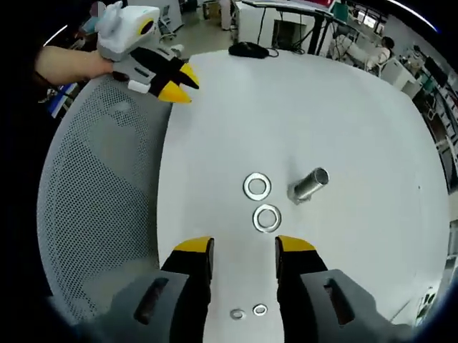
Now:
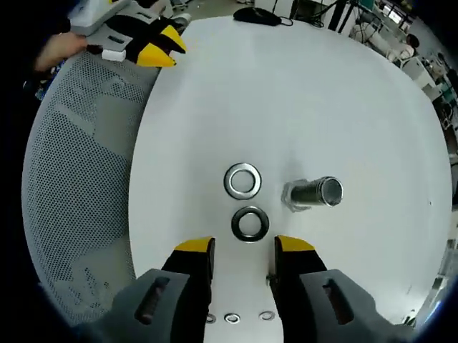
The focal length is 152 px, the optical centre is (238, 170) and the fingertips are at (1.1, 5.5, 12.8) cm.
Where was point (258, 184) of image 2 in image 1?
[269, 187]
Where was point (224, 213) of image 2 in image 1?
[244, 213]
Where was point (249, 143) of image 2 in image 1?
[257, 157]
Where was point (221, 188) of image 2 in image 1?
[241, 193]
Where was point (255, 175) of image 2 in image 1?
[265, 181]
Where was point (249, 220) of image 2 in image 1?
[266, 215]
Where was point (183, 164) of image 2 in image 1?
[207, 179]
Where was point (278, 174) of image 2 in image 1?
[283, 177]
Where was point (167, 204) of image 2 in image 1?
[195, 212]
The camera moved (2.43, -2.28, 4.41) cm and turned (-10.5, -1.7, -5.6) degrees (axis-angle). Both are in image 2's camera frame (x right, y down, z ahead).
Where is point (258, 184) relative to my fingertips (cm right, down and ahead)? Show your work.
Match in image 1: (269, 187)
Lens distortion: small
With the camera's turn undone = (269, 187) rotated by (10.5, 1.7, 5.6) degrees = (273, 162)
Parallax in y = 162 - 184 = -22 px
Pixels from centre = 162 - 170 = -8 px
Depth = (focal length × move down - pixels from centre × move ahead) / parallax = (152 × (-2.28) - (-8) × 4.41) / (-22) = (-346.56 - (-35.28)) / (-22) = -311.28 / (-22) = 14.1 cm
Right of the camera = (x - centre x) × depth / focal length = (258 - 238) × 14.1 / 152 = 1.9 cm
Down from the camera = (y - centre y) × depth / focal length = (184 - 170) × 14.1 / 152 = 1.3 cm
Offset = (right, down, depth) - fingertips = (1.9, 1.3, 14.1) - (1.1, 5.5, 12.8) = (0.8, -4.2, 1.3) cm
Between the fingers? no
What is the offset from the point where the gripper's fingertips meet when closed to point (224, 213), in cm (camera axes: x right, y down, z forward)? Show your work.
Match in image 1: (244, 213)
Lens distortion: small
With the camera's turn undone = (244, 213) rotated by (10.5, 1.7, 5.6) degrees = (245, 185)
Parallax in y = 185 - 213 = -28 px
Pixels from centre = 185 - 170 = 15 px
Depth = (focal length × move down - pixels from centre × move ahead) / parallax = (152 × (-2.28) - 15 × 4.41) / (-28) = (-346.56 - 66.15) / (-28) = -412.71 / (-28) = 14.7 cm
Right of the camera = (x - centre x) × depth / focal length = (224 - 238) × 14.7 / 152 = -1.4 cm
Down from the camera = (y - centre y) × depth / focal length = (213 - 170) × 14.7 / 152 = 4.2 cm
Offset = (right, down, depth) - fingertips = (-1.4, 4.2, 14.7) - (1.1, 5.5, 12.8) = (-2.5, -1.3, 1.9) cm
Between the fingers? no
